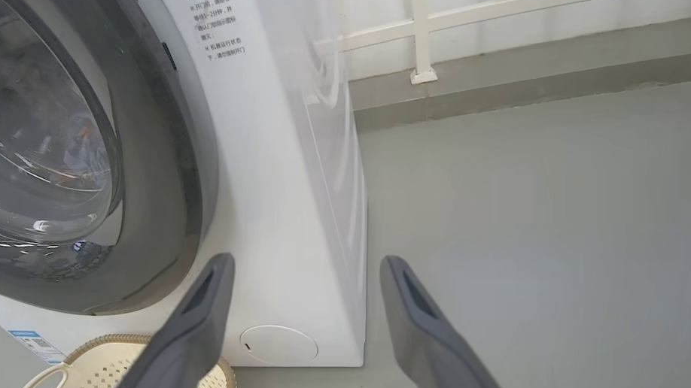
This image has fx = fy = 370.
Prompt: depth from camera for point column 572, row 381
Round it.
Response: Point column 572, row 381 sits about 18 in away.

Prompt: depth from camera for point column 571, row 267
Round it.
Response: Point column 571, row 267 sits about 23 in away.

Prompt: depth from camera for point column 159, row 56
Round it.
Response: Point column 159, row 56 sits about 9 in away.

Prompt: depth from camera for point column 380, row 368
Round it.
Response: Point column 380, row 368 sits about 20 in away.

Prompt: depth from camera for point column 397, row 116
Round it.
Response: Point column 397, row 116 sits about 39 in away.

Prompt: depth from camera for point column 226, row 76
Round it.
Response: Point column 226, row 76 sits about 10 in away.

